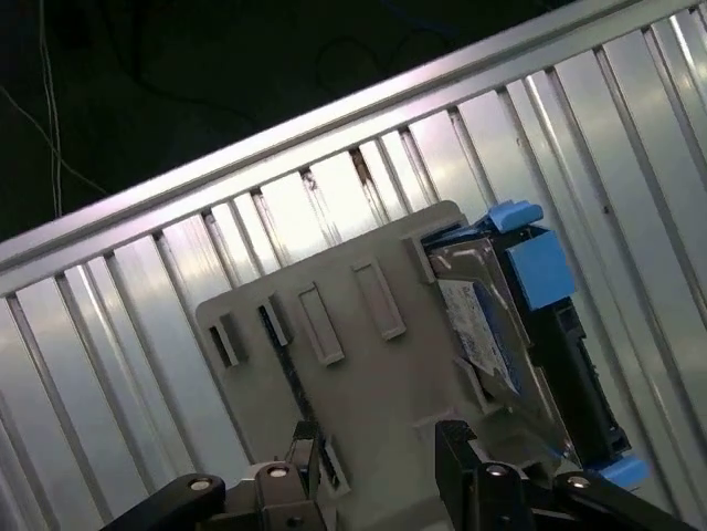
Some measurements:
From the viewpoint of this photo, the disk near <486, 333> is 22.6 centimeters away.
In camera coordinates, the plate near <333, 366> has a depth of 31.8 centimeters.
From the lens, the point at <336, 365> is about 31.8 centimeters away.
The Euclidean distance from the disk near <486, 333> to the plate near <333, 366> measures 12.9 centimeters.
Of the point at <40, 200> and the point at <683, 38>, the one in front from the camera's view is the point at <683, 38>.
